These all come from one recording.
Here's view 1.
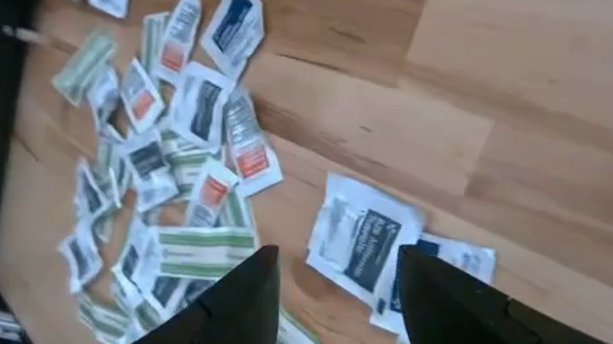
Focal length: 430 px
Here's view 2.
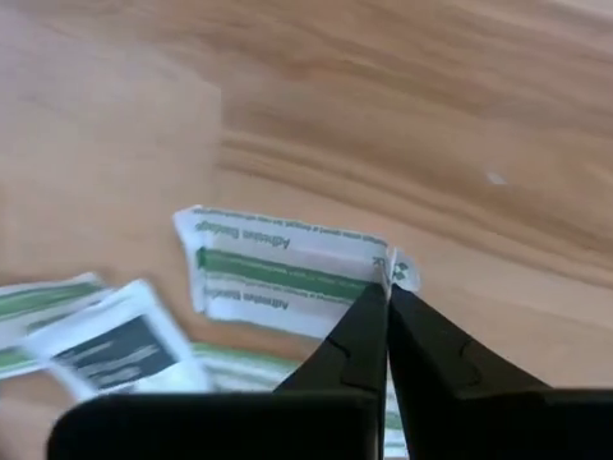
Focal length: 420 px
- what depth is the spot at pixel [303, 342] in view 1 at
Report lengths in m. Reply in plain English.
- Around 0.230 metres.
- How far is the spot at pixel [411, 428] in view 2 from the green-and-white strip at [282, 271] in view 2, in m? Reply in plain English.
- I get 0.063 metres.
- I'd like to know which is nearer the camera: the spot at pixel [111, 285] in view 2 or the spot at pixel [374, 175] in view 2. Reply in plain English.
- The spot at pixel [374, 175] in view 2.
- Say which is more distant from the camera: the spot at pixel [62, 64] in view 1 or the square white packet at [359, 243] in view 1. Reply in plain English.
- It's the spot at pixel [62, 64] in view 1.
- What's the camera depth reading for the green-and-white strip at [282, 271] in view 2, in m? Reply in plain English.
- 0.128 metres.
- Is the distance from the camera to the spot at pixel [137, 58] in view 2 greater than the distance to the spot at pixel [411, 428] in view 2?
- Yep
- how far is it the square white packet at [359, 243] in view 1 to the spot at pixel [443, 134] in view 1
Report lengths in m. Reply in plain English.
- Close to 0.067 metres.
